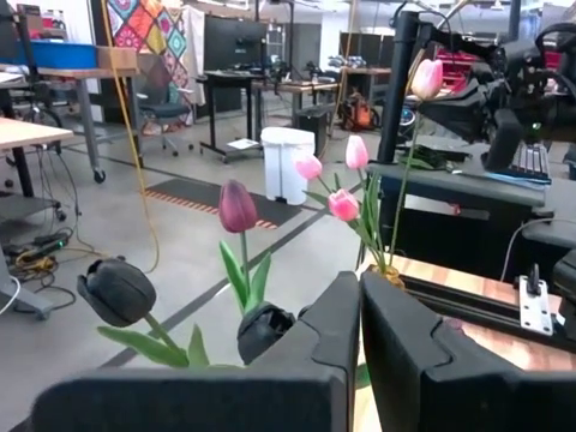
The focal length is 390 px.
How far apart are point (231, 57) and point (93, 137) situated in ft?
5.73

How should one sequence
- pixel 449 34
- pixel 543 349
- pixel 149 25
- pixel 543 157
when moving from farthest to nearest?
pixel 149 25 → pixel 543 157 → pixel 449 34 → pixel 543 349

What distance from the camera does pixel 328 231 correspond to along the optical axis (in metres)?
3.01

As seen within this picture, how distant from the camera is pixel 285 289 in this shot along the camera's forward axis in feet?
7.46

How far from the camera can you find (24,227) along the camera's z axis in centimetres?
293.3

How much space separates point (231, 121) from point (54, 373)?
4772mm

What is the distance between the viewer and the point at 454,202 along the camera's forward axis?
97.0 cm

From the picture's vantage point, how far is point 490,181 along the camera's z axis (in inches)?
38.11

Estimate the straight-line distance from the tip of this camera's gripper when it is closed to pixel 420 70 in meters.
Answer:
0.42

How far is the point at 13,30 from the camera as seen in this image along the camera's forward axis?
8.687 feet

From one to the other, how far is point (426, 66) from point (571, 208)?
0.87m

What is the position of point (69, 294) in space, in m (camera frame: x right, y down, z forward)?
(-1.175, 0.425, 2.202)

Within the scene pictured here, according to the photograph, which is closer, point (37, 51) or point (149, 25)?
point (37, 51)

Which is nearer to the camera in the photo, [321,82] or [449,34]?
[449,34]

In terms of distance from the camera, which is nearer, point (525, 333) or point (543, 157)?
point (525, 333)

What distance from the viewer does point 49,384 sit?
163.6 centimetres

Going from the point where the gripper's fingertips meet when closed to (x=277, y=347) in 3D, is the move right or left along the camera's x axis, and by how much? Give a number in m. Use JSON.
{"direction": "left", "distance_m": 0.022}

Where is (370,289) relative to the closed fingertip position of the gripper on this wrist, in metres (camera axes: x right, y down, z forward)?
(-0.001, -0.003, -0.018)

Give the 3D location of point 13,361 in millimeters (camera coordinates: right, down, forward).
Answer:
(-1157, 620, 1747)

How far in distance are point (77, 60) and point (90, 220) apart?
158.5 centimetres

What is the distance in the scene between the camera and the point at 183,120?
5999 millimetres

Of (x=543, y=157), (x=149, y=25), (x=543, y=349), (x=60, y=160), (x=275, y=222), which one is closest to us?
(x=543, y=349)

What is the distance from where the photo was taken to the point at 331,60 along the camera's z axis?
562.6 centimetres

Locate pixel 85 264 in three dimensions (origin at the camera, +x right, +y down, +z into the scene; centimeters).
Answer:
(-123.2, 29.9, 249.8)

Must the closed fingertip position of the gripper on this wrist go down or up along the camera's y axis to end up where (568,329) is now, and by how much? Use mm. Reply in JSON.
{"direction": "down", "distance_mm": 170}

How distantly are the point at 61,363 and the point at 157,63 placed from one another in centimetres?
436.5

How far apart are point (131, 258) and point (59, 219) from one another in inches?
35.29
